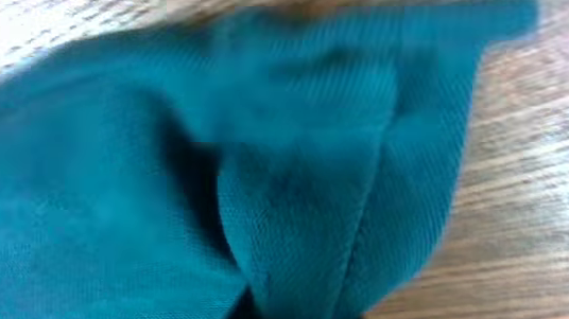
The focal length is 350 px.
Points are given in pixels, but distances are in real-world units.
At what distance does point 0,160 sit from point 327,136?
9.5 cm

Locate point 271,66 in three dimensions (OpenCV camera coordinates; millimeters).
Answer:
(-3, -20, 75)

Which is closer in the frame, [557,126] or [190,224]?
[557,126]

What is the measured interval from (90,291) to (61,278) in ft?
0.037

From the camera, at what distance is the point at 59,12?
0.083 meters

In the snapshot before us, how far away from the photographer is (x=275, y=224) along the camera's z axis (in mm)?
81

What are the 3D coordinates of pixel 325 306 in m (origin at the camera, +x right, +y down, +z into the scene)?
(0.009, 0.031, 0.071)

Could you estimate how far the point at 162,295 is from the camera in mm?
108

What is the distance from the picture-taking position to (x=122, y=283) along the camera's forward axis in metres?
0.110

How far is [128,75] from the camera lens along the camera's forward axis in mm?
84

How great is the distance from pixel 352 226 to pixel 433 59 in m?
0.040

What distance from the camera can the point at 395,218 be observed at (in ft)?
0.263

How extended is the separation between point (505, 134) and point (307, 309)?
0.187 ft

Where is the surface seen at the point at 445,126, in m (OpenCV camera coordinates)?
(0.035, -0.007, 0.072)

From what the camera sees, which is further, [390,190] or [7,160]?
[7,160]

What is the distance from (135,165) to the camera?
0.298 ft

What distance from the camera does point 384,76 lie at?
0.228 ft

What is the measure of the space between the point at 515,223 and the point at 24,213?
0.137m

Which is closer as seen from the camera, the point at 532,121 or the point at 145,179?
the point at 532,121

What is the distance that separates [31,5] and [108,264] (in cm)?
7.3

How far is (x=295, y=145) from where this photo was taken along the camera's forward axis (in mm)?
80
